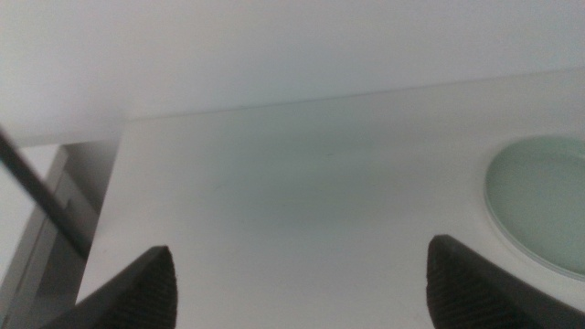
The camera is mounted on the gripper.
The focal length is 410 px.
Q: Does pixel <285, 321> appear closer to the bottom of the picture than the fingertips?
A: Yes
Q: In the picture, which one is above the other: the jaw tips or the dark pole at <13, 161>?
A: The dark pole at <13, 161>
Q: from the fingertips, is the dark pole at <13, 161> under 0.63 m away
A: Yes
